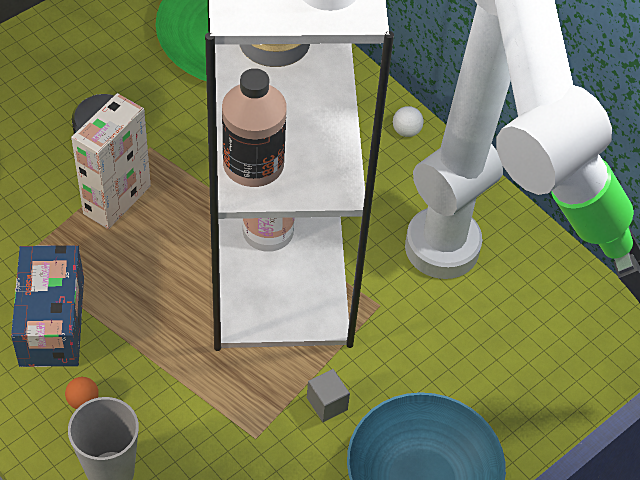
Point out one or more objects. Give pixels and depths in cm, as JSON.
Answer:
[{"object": "box", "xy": [48, 306], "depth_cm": 166.4}, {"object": "cup", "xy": [105, 438], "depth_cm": 161.3}]

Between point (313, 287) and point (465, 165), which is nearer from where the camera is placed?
point (465, 165)

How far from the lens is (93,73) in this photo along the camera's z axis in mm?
1981

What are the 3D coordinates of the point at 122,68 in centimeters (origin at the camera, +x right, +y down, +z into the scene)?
(-28.4, -24.6, 198.9)

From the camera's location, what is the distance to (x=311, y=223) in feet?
6.01

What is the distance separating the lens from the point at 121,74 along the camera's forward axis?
78.06 inches

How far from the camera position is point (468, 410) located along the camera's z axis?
1.64 metres

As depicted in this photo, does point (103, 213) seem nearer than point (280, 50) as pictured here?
No

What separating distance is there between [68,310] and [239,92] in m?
0.39

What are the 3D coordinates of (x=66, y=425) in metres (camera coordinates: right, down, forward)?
(-0.303, 0.222, 1.658)

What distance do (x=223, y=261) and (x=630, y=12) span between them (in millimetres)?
596

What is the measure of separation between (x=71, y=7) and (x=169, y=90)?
0.22m

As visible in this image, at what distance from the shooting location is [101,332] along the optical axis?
1735 millimetres

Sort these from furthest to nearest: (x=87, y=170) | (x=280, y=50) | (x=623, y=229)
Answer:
(x=87, y=170) → (x=280, y=50) → (x=623, y=229)

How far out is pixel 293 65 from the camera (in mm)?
1623

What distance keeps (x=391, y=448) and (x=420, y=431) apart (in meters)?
0.04

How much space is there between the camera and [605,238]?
1.40 m

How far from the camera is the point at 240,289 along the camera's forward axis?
1766 millimetres
